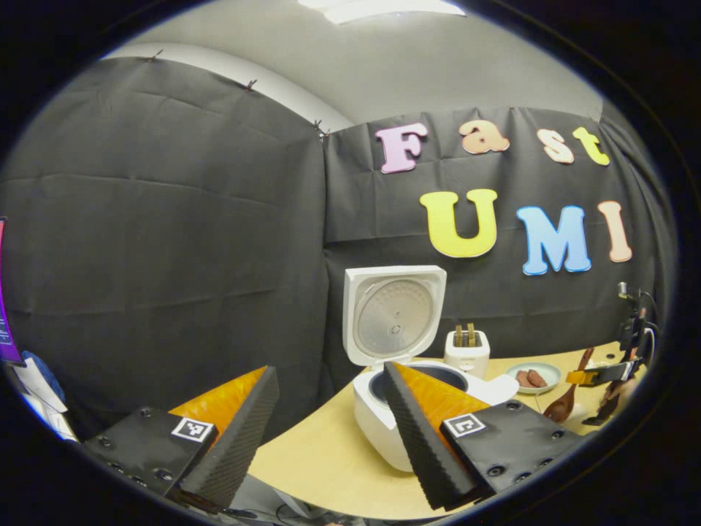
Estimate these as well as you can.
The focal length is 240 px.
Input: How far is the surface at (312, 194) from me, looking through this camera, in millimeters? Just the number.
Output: 1250
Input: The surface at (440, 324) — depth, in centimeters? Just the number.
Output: 94.4
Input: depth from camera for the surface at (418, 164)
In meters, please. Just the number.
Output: 1.069
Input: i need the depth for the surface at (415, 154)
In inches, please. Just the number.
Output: 42.7
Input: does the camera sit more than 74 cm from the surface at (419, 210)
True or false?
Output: True
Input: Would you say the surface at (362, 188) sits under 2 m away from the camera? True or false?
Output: True
